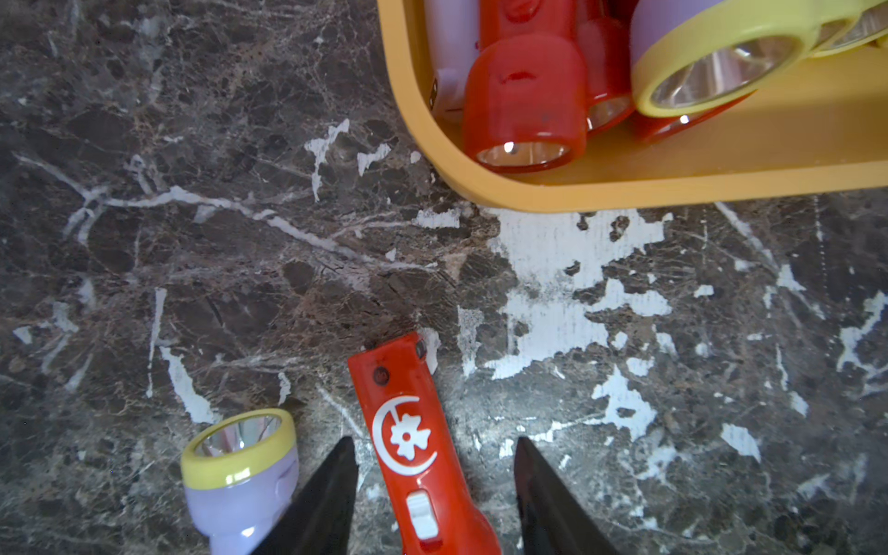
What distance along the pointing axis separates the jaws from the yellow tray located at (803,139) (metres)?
0.119 m.
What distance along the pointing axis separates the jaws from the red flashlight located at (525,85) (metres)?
0.054 m.
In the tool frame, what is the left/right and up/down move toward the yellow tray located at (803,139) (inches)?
7.9 in to the right, 2.9 in up.
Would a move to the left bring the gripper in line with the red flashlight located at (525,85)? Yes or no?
No.
